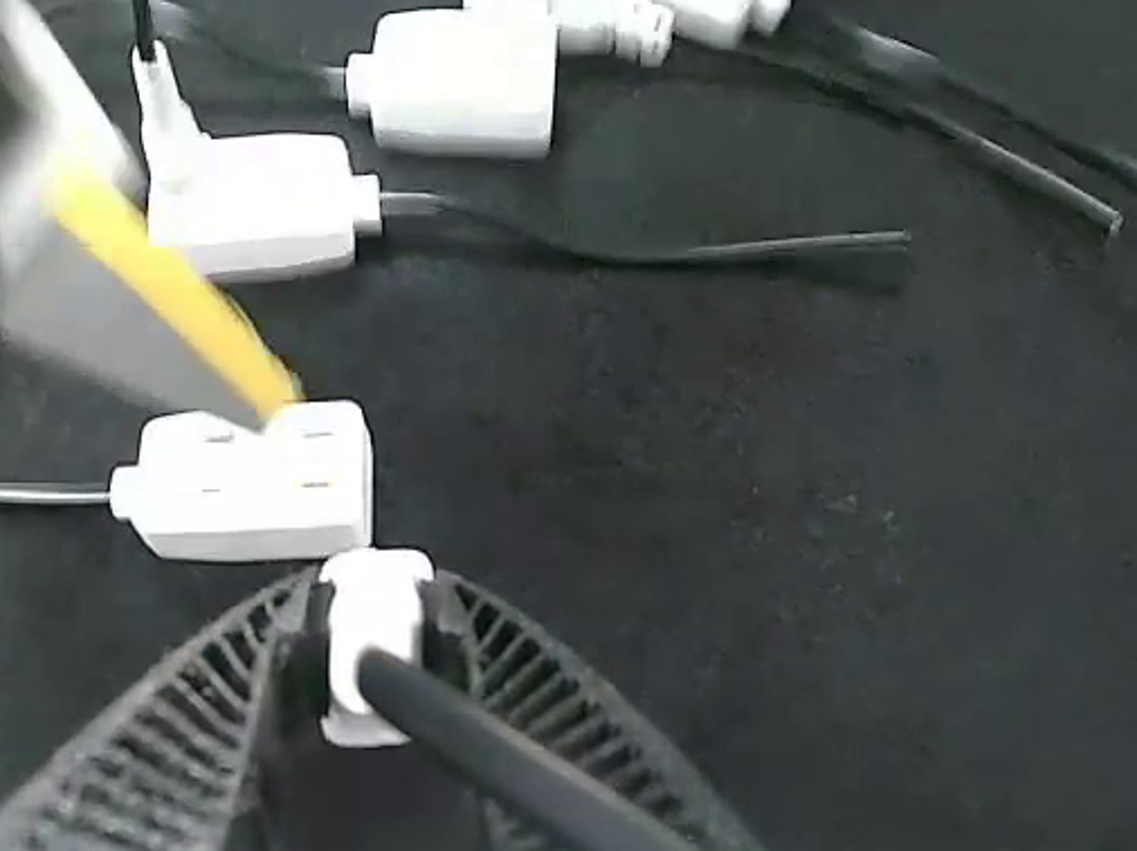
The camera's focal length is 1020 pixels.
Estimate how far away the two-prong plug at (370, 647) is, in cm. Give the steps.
True span ≈ 1.1 cm
Edges: (329, 647), (421, 647)
Span in pixels = 421 − 329 = 92 px
Distance = focal length × true span / span in pixels = 1020 × 1.1 / 92 = 12.2 cm
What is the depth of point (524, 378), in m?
0.239
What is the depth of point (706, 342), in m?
0.241
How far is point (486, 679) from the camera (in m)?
0.111
